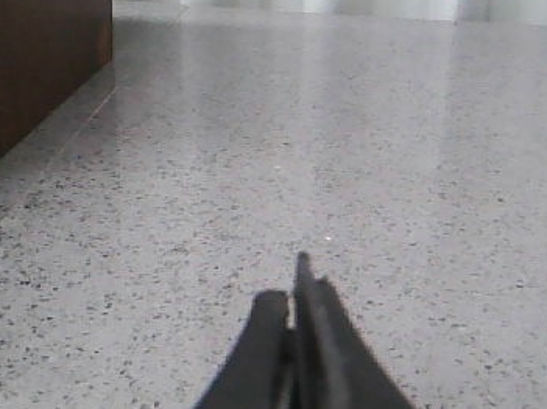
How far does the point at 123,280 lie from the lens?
0.31 meters

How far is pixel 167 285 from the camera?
309mm

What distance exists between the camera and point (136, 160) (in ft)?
1.36

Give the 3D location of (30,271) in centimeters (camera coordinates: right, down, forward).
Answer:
(-9.8, 2.7, 31.5)

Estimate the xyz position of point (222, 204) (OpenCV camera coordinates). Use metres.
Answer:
(-0.025, 0.000, 0.374)

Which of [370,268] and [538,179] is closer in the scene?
[370,268]

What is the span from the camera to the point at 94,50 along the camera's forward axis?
1.733ft

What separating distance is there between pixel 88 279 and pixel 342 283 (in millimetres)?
102

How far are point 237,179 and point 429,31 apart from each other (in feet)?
1.26

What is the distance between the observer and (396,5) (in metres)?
0.75

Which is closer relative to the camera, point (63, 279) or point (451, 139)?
point (63, 279)

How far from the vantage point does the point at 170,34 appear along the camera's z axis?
2.142 feet

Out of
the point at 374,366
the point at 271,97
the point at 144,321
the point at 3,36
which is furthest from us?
the point at 271,97

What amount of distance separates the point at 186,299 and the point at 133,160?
0.13m

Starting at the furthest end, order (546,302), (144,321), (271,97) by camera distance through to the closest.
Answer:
(271,97) → (546,302) → (144,321)

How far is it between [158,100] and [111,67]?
7.8 centimetres

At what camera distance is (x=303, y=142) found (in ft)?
1.47

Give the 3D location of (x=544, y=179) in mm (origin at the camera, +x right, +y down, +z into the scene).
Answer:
(148, -14, 417)

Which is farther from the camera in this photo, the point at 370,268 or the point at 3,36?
the point at 3,36

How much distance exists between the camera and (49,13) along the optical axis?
443 millimetres

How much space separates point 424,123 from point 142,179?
19.1 cm

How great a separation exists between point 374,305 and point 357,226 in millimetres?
65

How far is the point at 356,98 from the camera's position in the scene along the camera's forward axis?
0.53m
